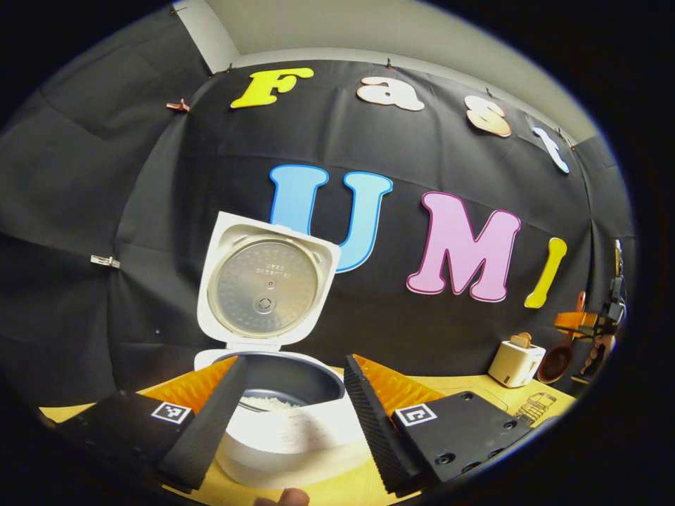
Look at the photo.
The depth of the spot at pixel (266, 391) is 362 mm.
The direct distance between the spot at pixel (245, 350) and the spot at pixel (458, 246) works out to 590 mm.
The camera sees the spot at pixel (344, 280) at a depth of 583 mm.
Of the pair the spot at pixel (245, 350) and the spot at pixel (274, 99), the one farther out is the spot at pixel (274, 99).
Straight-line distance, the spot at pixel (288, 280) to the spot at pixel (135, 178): 661 mm.
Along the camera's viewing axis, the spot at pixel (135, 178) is 475 mm out.
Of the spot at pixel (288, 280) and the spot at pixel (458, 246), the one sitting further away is the spot at pixel (458, 246).
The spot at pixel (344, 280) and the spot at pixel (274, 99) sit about 765 mm from each other.
